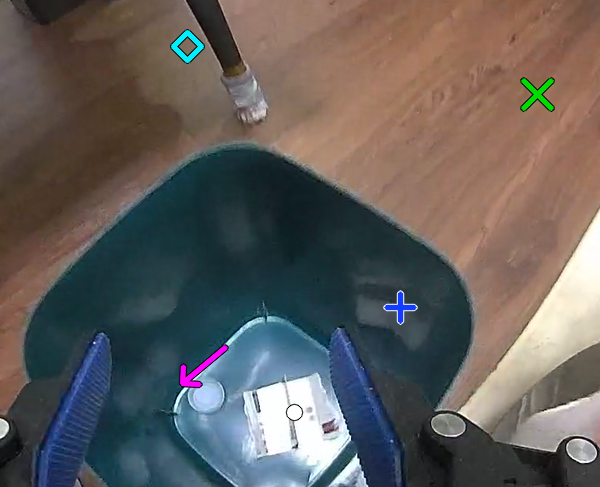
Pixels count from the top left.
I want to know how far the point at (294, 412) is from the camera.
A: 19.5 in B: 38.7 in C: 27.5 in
A
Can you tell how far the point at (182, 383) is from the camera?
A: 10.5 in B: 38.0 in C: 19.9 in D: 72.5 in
C
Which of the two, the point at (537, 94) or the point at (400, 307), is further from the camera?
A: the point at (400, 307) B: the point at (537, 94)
B
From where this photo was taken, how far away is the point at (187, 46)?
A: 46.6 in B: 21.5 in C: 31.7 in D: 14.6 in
C
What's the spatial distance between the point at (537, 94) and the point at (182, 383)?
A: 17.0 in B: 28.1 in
B
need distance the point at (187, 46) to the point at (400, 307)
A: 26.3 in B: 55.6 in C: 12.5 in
A
